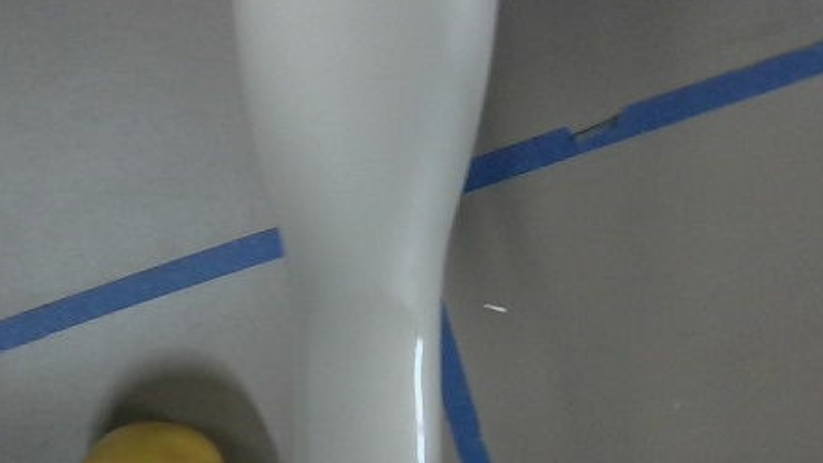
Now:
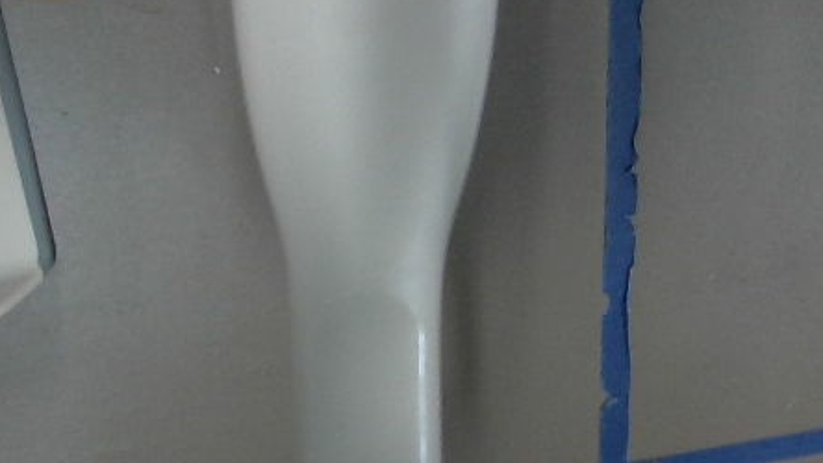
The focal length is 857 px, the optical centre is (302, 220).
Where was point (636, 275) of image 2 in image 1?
out of view
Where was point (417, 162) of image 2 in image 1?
moved
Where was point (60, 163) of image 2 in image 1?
out of view
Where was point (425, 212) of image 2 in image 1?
moved
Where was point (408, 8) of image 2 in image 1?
moved
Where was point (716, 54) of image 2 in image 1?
[553, 452]
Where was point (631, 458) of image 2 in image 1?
out of view
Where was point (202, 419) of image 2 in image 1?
out of view
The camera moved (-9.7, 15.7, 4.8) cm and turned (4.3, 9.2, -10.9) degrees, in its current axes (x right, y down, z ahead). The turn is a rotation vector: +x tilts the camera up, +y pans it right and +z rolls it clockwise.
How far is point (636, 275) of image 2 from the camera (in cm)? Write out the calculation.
Same point in image 1: out of view, so can't triangulate
Depth ≈ 25.8 cm
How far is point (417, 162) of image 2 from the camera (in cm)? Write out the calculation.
Same point in image 1: it moved, so can't triangulate
Depth ≈ 12.0 cm
